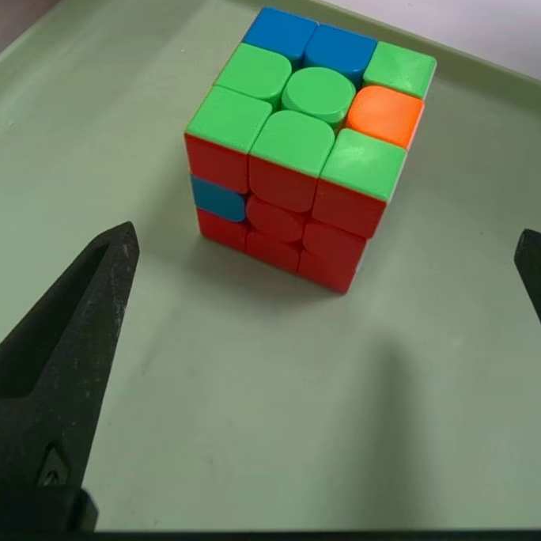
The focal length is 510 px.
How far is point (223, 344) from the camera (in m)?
0.162
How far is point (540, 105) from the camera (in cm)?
21.3
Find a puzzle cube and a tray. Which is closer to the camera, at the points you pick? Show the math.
Puzzle cube: pixel (304, 122), depth ~ 13.2 cm
Tray: pixel (315, 409), depth ~ 15.4 cm
Depths: 13.2 < 15.4
Answer: puzzle cube
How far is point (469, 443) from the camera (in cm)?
15.2
